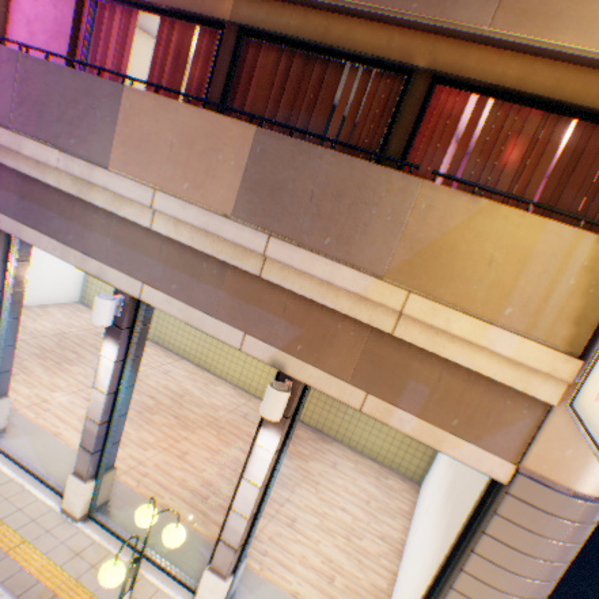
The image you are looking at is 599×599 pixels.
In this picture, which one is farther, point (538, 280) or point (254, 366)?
point (254, 366)

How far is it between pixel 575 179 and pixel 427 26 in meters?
2.56

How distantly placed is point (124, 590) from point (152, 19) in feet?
34.1

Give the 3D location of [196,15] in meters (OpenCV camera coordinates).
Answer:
(-1.56, -4.23, 7.00)

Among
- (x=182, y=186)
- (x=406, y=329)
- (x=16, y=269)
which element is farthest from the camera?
(x=16, y=269)

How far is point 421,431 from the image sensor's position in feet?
16.0

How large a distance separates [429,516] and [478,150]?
255 inches

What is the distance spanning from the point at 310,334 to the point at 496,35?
3.48m

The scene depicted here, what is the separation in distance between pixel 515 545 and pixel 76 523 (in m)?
6.85

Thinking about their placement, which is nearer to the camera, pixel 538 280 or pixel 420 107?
pixel 538 280

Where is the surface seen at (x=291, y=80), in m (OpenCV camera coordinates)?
(-0.12, -3.21, 6.82)

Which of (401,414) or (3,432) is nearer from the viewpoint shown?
(401,414)

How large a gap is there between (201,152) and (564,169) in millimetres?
4425

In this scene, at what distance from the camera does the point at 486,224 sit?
434cm

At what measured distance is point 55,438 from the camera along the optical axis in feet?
29.6

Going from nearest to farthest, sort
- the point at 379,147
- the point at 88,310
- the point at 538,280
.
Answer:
the point at 538,280, the point at 379,147, the point at 88,310

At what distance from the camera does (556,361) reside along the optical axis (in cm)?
417

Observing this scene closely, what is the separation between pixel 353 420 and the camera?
13.0 m

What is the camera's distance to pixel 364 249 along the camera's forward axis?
15.8 feet

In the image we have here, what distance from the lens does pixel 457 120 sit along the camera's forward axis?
5953 millimetres

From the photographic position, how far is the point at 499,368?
14.5 feet

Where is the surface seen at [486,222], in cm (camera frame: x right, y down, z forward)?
(182, -73, 434)

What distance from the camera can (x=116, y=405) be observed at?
6909 millimetres
